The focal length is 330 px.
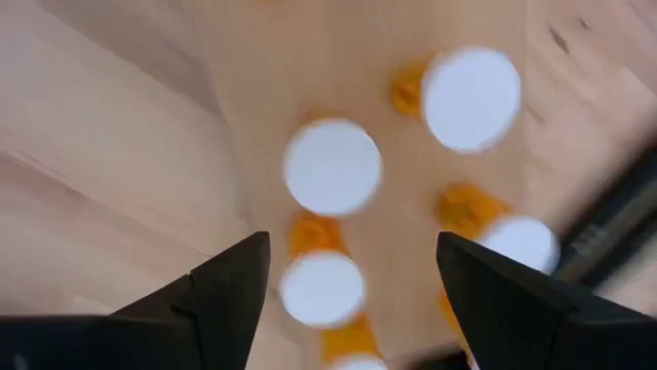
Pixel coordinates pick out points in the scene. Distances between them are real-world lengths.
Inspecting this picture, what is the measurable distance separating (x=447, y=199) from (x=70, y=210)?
0.28 m

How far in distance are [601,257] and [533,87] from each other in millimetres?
192

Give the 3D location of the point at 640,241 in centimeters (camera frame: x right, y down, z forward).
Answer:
(30.5, 5.2, 31.8)

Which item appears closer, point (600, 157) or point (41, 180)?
point (41, 180)

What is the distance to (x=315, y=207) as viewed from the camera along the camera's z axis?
152 mm

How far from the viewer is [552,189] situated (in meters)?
0.30

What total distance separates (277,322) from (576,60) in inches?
13.54

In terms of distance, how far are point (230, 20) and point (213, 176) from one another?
0.12 m

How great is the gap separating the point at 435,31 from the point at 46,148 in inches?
10.93

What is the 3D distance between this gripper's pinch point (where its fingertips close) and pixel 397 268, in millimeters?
163

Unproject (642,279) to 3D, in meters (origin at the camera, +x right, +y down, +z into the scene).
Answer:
(0.342, 0.099, 0.354)

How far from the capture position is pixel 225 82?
0.633 ft

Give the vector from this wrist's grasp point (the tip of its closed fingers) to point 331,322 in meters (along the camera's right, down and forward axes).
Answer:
(-0.007, 0.057, 0.075)

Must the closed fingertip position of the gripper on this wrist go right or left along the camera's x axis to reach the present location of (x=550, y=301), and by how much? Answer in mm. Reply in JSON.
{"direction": "right", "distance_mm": 32}

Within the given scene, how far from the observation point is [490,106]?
0.490 ft

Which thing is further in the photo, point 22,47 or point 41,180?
point 41,180

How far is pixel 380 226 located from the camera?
0.796 ft

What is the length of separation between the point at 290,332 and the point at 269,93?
240 millimetres

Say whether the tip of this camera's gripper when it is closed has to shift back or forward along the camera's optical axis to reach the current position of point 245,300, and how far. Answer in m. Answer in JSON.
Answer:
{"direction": "back", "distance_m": 0.028}

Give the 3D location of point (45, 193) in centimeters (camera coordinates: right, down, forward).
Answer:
(-21.2, 0.5, 24.9)

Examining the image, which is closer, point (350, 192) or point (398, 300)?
point (350, 192)

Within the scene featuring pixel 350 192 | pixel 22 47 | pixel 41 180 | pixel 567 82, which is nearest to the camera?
pixel 350 192

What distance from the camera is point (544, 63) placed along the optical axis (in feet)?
0.85

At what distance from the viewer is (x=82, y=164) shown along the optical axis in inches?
9.64

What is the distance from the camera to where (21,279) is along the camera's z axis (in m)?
0.27

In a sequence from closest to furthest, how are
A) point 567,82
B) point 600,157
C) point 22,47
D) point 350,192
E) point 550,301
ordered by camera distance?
point 550,301 → point 350,192 → point 22,47 → point 567,82 → point 600,157

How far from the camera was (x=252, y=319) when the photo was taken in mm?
87
